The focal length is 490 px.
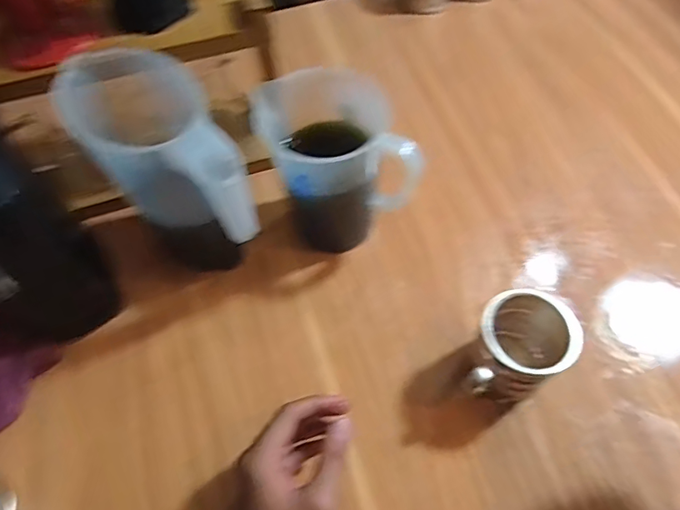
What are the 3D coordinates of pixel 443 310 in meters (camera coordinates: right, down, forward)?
(0.109, 0.058, 0.511)

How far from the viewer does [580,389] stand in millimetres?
457

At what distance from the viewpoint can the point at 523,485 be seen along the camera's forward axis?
421 millimetres

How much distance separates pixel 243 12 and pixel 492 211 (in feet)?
1.13

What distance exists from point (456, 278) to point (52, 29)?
1.529 ft

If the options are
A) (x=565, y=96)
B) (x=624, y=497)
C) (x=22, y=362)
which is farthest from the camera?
(x=565, y=96)

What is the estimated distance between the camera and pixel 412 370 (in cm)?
47.8

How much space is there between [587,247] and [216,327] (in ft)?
1.36

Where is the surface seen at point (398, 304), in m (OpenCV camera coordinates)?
(0.062, 0.053, 0.515)

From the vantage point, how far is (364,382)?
47.4 cm

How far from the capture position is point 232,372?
0.49 metres

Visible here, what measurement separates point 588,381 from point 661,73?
18.85 inches

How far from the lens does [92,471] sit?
0.45 meters

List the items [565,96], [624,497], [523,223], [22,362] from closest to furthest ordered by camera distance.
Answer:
1. [624,497]
2. [22,362]
3. [523,223]
4. [565,96]

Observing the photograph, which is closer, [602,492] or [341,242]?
[602,492]

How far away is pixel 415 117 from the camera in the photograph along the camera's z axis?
2.142 feet

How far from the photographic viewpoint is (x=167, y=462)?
0.45m

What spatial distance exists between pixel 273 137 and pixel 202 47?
11.9cm

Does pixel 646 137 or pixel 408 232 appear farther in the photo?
pixel 646 137

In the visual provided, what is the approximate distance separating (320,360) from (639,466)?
299 millimetres

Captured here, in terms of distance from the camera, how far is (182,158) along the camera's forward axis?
36.9 cm

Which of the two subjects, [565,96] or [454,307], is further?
[565,96]

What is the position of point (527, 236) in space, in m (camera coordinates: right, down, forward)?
(0.214, -0.021, 0.555)
